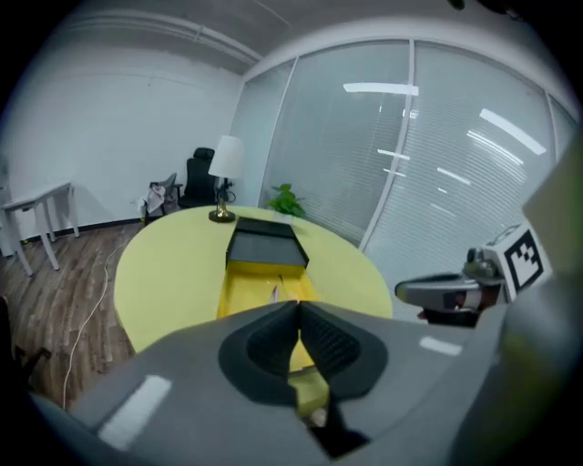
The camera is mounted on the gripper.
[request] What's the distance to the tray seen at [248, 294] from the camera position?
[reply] Approximately 281 mm.
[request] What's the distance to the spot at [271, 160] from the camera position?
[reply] Approximately 1242 mm.
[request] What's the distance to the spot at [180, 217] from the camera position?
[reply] Approximately 523 mm.
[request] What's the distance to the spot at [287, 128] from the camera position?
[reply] Approximately 1078 mm.
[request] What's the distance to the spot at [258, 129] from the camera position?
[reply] Approximately 1330 mm.
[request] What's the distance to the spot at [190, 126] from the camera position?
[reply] Approximately 1440 mm.
